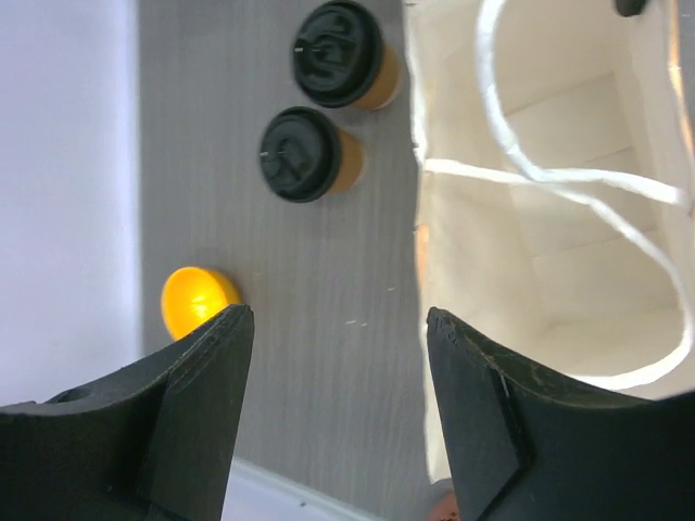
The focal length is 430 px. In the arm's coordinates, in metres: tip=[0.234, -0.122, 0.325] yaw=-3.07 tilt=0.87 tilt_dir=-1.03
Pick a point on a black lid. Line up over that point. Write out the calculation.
Black lid: pixel (339, 43)
Spot straight below the gripper: (490, 246)
Error right in the picture ≈ -0.113 m
Error up in the picture ≈ 0.177 m
Picture right, in the arm's axes = (cos(yaw), sin(yaw)) = (cos(-3.07), sin(-3.07)) = (-0.997, -0.072)
Picture up, in the arm's axes = (-sin(yaw), cos(yaw)) = (0.072, -0.997)
Move = error right × picture right + error up × picture up = -0.113 × (-0.997, -0.072) + 0.177 × (0.072, -0.997) = (0.125, -0.168) m
New position = tip + move = (0.234, -0.122) + (0.125, -0.168) = (0.359, -0.290) m
Length of the move = √(0.125² + (-0.168)²) = 0.209 m
Lined up before the move (within 0.02 m)? 0.209 ≥ 0.02, so no
